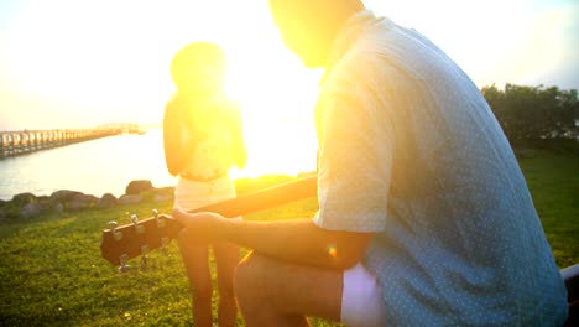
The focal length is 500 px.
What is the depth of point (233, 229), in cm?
86.8
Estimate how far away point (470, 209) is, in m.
0.714
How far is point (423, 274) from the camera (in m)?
0.732
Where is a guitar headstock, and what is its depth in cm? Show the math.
Pixel: (137, 238)
Edge pixels: (102, 252), (180, 223)
Size in the image = sqrt((180 - 102)^2 + (252 - 223)^2) = 83 px
Actual size: about 18.0 cm
Distance = focal length * actual size / size in the image = 500 * 18.0 / 83 = 108.4 cm
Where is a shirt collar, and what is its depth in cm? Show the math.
Pixel: (347, 37)
Edge pixels: (321, 83), (366, 9)
Size in the image = sqrt((366 - 321)^2 + (83 - 9)^2) = 87 px
Actual size: about 14.3 cm
Distance = focal length * actual size / size in the image = 500 * 14.3 / 87 = 82.2 cm
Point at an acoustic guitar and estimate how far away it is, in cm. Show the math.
Pixel: (170, 227)
Edge pixels: (100, 249), (316, 182)
Size in the image = sqrt((316 - 100)^2 + (249 - 182)^2) = 226 px
Actual size: about 49.2 cm
Distance = focal length * actual size / size in the image = 500 * 49.2 / 226 = 108.8 cm
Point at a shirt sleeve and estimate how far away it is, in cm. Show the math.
Pixel: (353, 160)
Edge pixels: (351, 83), (354, 231)
Size in the image = sqrt((354 - 351)^2 + (231 - 83)^2) = 148 px
Actual size: about 20.9 cm
Distance = focal length * actual size / size in the image = 500 * 20.9 / 148 = 70.6 cm
